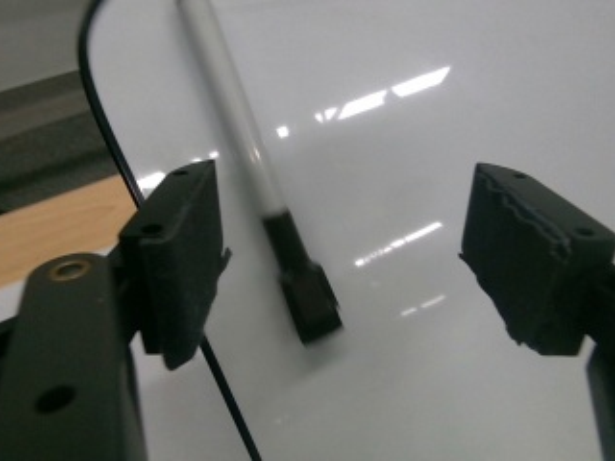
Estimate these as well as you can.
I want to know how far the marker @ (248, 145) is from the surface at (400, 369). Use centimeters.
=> Around 10.2 cm, point to point.
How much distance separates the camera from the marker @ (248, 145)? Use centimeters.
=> It's roughly 14.3 cm from the lens.
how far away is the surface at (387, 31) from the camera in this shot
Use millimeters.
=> The depth is 161 mm.
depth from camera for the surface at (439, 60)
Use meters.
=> Roughly 0.167 m.
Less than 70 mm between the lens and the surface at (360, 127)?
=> No
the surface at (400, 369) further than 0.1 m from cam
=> Yes
